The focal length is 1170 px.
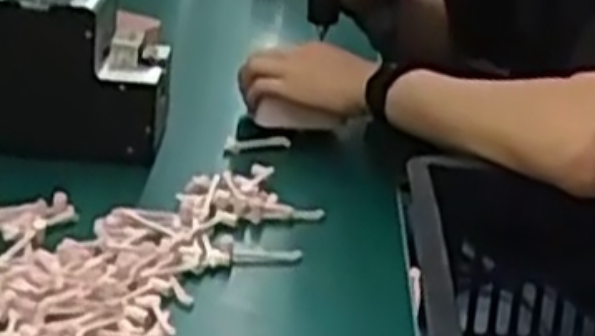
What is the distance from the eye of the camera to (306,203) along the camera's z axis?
101.8 centimetres

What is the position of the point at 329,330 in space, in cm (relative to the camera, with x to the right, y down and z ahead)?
(2.4, 11.7, 85.0)

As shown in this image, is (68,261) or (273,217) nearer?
(68,261)

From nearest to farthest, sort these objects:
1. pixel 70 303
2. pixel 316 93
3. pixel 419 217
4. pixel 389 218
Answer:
pixel 70 303
pixel 419 217
pixel 389 218
pixel 316 93

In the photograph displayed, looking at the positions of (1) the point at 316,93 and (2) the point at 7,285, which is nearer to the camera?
(2) the point at 7,285

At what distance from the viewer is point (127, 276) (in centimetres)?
86.0

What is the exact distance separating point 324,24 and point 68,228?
0.423m

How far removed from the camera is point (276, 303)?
0.872 meters

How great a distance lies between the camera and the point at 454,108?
95.7cm

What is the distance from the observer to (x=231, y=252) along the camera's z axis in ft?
3.037

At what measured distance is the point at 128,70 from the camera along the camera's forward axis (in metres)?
1.086

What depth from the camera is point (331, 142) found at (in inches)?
45.96

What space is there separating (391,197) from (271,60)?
19.0cm

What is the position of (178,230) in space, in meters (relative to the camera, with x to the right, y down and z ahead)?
(-0.094, 0.049, 0.942)

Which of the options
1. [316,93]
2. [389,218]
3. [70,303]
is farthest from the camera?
[316,93]

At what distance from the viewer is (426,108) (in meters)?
0.979

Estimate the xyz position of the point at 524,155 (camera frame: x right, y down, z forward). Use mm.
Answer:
(178, -10, 911)

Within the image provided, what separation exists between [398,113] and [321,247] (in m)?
0.145

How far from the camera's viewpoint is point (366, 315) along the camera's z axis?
2.904ft

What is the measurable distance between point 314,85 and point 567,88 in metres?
0.302

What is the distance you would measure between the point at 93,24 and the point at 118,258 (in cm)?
25.8

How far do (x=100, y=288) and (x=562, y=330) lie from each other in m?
0.565

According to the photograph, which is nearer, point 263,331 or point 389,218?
point 263,331
